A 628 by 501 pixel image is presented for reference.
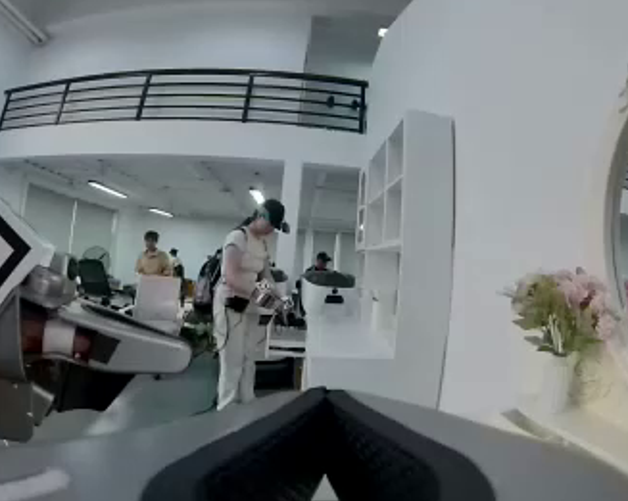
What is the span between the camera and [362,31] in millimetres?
3648

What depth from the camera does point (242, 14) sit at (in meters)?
3.427

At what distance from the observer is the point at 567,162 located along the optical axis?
1.899 feet

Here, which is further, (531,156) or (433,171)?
(433,171)

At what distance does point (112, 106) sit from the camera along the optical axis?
317.0 cm

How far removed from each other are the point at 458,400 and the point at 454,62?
1.543 m

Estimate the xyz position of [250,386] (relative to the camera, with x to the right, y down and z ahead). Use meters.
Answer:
(-0.463, 0.984, 1.976)

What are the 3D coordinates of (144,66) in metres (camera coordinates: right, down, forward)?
(-2.396, -2.577, 3.390)

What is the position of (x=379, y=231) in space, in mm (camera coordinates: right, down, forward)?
(382, -113, 1674)

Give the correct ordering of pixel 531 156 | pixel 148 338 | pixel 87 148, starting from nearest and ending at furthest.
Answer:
pixel 148 338, pixel 531 156, pixel 87 148

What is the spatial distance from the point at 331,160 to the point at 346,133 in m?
0.383

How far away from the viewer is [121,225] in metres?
5.494

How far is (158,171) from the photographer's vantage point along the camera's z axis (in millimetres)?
3852

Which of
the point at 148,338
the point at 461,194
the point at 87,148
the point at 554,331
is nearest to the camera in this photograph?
the point at 148,338

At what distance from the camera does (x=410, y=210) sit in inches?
47.36

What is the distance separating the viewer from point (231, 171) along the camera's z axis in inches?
147.07

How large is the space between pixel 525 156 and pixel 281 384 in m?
2.409

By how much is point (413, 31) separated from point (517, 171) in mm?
1621

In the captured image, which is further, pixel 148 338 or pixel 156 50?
pixel 156 50

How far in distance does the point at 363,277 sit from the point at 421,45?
62.07 inches

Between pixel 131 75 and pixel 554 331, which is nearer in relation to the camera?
pixel 554 331

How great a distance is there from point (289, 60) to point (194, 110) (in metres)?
1.433

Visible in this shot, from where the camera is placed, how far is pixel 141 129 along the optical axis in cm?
314.1
